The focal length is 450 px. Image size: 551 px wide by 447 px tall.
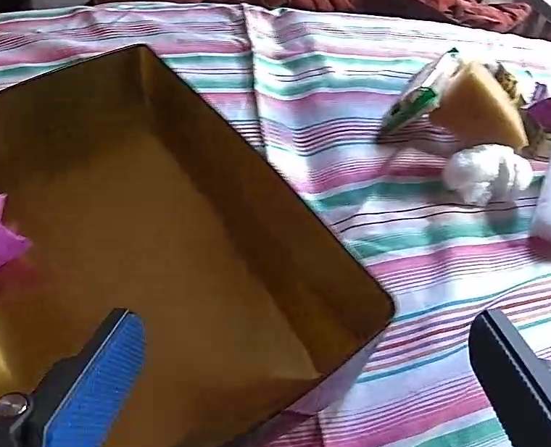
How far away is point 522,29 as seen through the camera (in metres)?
0.680

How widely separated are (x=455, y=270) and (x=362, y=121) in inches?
6.00

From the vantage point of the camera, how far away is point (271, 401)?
0.690 ft

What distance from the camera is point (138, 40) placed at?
16.43 inches

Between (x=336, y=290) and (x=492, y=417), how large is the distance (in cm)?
11.3

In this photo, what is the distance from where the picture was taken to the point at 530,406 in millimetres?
76

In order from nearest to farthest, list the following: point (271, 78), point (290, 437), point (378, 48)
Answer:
point (290, 437) < point (271, 78) < point (378, 48)

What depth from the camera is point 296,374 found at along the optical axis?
0.724ft

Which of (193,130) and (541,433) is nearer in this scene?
(541,433)

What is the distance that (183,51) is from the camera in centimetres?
40.6

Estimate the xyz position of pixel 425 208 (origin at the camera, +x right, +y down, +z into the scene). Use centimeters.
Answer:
(10.5, -1.0, 30.0)

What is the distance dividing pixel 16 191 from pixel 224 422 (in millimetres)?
211

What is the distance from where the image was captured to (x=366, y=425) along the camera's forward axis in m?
0.203

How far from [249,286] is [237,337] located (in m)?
0.033

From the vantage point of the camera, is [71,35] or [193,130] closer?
[193,130]

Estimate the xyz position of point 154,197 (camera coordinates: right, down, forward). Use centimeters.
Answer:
(-8.0, -1.6, 28.7)

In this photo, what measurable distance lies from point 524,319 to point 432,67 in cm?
22.9

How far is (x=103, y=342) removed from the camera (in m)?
0.100

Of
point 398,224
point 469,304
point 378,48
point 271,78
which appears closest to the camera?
point 469,304

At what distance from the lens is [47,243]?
10.08 inches

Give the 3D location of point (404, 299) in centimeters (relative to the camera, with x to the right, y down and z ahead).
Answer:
(7.5, 4.5, 25.1)

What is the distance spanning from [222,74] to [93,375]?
1.107 ft
